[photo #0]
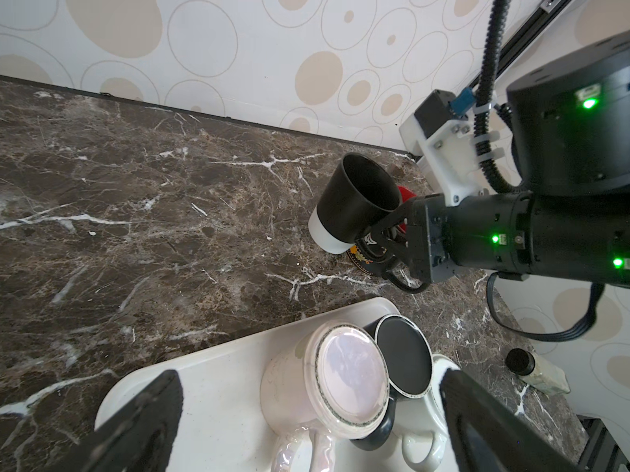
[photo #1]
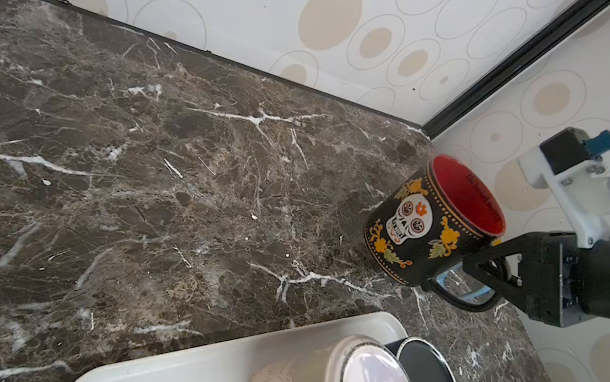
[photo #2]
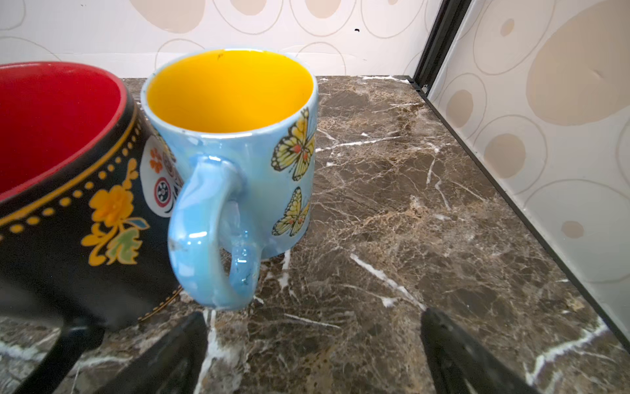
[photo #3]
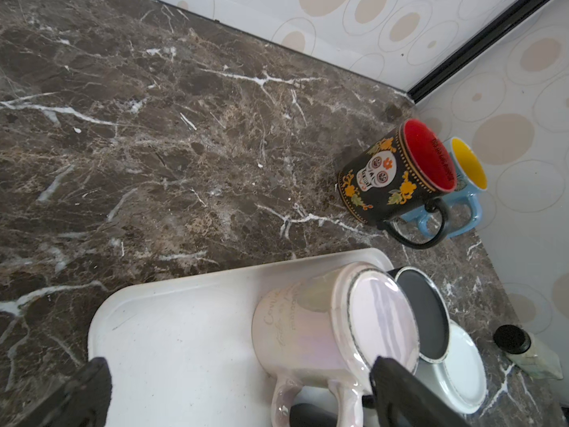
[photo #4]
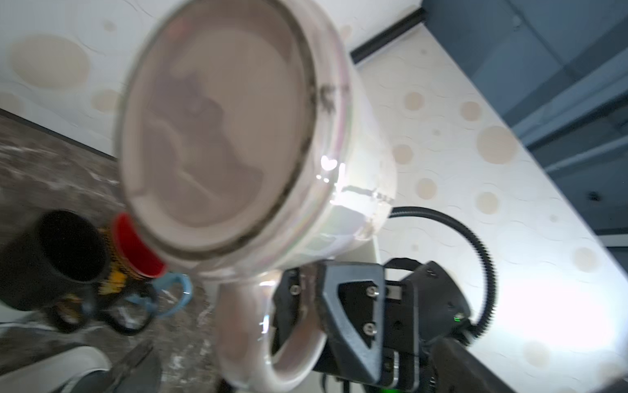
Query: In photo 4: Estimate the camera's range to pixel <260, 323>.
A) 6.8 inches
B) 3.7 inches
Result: B)
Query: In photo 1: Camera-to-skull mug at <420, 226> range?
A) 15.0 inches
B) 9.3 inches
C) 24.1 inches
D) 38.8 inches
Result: A)
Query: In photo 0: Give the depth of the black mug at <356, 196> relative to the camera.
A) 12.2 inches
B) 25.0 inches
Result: A)
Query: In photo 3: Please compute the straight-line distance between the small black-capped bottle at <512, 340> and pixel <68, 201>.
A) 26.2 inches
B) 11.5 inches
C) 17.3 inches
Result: A)
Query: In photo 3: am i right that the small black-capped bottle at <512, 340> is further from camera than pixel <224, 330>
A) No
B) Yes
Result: B)
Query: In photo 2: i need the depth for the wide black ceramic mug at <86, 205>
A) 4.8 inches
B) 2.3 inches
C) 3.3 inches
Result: C)
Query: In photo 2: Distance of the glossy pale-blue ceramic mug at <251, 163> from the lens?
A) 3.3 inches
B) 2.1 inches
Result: A)
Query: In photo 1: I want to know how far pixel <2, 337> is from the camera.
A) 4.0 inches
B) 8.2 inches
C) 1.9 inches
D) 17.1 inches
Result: B)
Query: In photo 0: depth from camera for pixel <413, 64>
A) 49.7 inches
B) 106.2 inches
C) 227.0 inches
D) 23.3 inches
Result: D)
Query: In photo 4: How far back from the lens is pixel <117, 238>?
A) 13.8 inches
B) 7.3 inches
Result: A)
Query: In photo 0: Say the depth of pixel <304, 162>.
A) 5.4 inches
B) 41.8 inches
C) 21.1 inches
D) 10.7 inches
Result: C)
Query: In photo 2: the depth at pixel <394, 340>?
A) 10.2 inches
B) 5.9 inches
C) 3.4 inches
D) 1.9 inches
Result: B)
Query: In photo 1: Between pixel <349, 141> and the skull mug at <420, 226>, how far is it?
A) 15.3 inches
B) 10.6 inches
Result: B)
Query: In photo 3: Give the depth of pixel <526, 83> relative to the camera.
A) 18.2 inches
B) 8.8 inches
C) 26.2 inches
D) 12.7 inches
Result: C)
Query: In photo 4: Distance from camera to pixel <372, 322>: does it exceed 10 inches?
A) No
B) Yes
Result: A)
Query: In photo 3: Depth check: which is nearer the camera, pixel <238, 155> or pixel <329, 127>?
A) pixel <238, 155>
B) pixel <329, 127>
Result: A)
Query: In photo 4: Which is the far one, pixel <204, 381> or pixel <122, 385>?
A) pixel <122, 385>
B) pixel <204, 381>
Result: B)
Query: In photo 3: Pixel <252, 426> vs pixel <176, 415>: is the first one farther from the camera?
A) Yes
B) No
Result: A)
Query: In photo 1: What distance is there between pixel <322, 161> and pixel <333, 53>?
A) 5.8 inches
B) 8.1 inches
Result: B)
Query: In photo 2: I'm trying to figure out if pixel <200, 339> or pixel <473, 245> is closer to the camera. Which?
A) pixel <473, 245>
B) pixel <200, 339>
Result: B)
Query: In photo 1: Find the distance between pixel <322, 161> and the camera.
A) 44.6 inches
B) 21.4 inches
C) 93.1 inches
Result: B)
